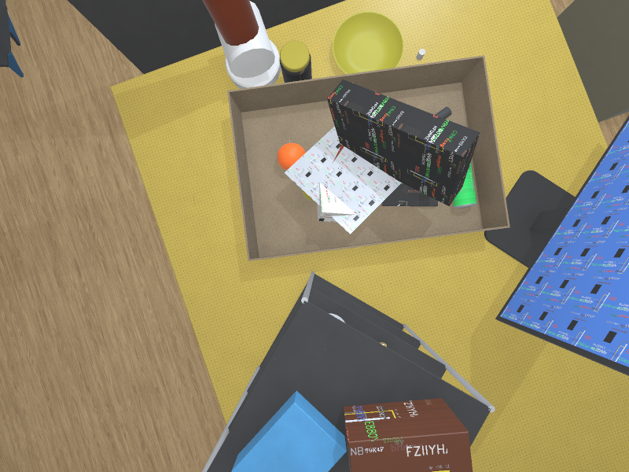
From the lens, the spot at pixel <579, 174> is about 87.0 cm away.
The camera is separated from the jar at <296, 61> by 75.8 cm.
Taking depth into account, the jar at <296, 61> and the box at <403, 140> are 34.0 cm apart.
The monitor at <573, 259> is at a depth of 63.1 cm.
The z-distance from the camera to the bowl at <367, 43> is 88.7 cm.
